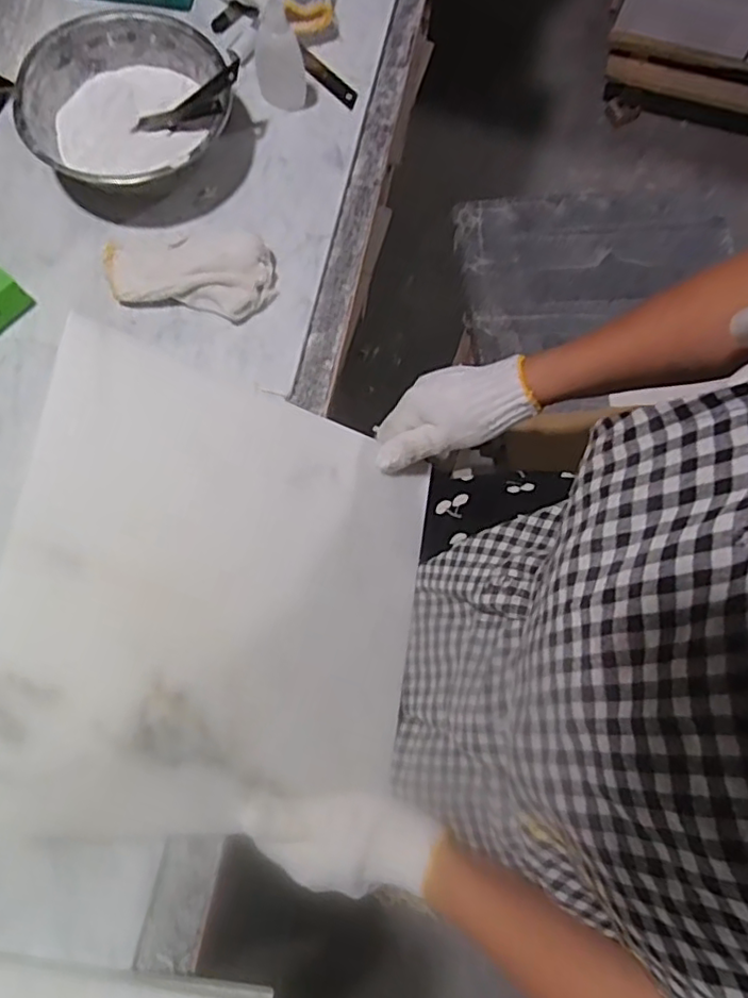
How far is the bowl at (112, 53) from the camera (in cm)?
51.5
